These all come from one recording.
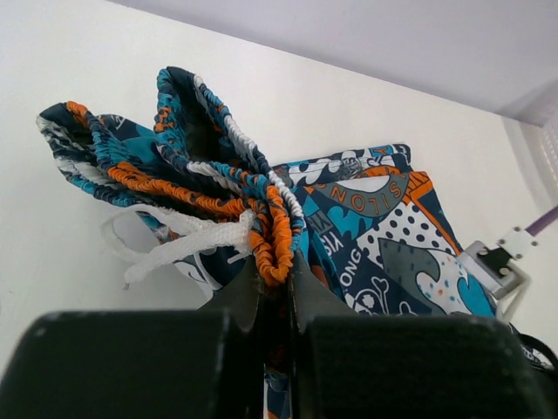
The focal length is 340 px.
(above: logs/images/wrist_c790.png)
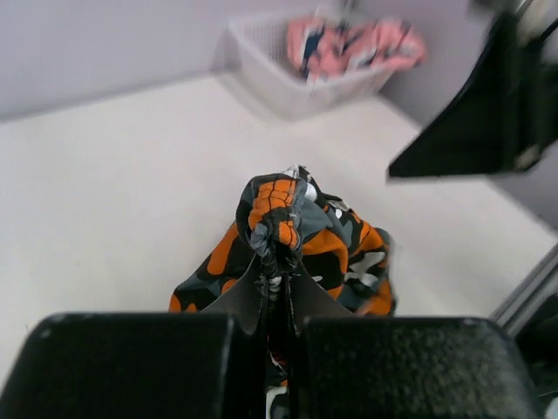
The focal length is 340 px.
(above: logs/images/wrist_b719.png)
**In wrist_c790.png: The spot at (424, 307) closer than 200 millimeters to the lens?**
nope

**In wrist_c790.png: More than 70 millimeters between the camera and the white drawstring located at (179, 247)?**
yep

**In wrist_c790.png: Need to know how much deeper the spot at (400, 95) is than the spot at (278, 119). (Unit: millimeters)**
~102 millimeters

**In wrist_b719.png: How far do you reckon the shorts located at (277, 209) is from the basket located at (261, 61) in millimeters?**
~610 millimeters

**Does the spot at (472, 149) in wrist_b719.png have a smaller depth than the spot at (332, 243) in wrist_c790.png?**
yep

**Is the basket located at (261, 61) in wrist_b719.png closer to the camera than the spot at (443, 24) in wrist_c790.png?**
nope

